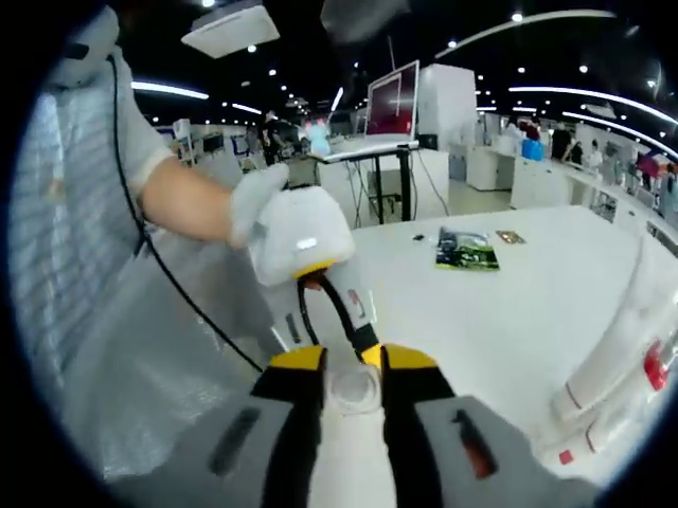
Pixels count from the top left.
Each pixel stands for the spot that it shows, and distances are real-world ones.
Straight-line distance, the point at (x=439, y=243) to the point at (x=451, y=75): 15 ft.
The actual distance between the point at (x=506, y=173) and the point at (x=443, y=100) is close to 6 ft.
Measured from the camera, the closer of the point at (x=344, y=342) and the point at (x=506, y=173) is the point at (x=344, y=342).
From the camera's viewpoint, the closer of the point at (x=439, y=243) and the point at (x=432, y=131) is the point at (x=439, y=243).
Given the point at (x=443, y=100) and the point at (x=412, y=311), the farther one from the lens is the point at (x=443, y=100).
